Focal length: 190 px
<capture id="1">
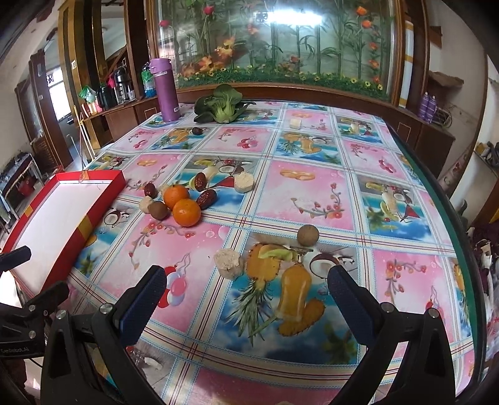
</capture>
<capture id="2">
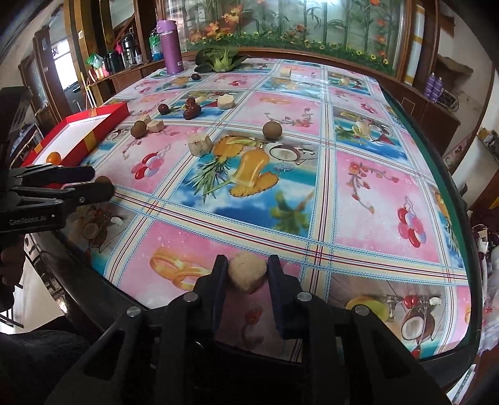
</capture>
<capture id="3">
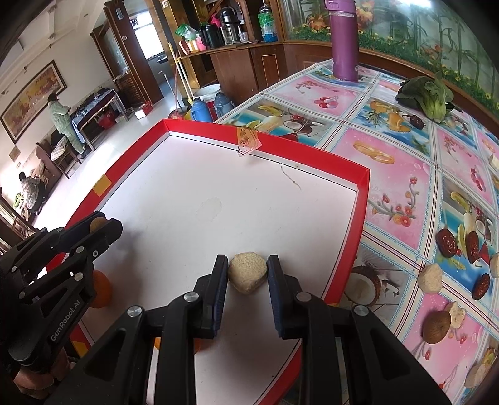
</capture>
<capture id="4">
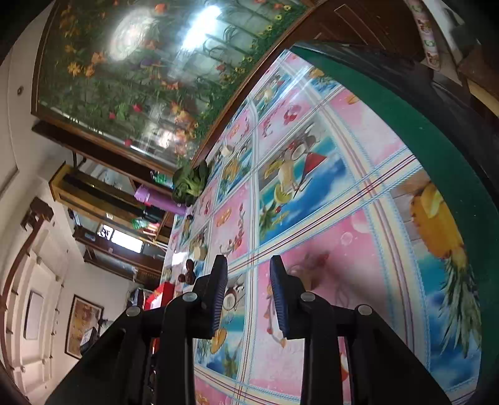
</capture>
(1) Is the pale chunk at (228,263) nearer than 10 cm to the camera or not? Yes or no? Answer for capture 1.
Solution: No
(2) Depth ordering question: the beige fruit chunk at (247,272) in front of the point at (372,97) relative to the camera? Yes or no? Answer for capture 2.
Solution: Yes
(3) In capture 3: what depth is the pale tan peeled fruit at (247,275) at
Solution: Around 11.3 cm.
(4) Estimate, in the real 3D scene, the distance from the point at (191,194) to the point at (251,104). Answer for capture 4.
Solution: Straight line: 32.5 cm.
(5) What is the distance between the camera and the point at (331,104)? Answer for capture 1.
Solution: Estimated at 106.5 cm.
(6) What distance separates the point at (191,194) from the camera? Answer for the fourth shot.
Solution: Somewhere near 58.9 cm.
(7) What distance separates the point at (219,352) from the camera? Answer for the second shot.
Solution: 9.1 cm or so.
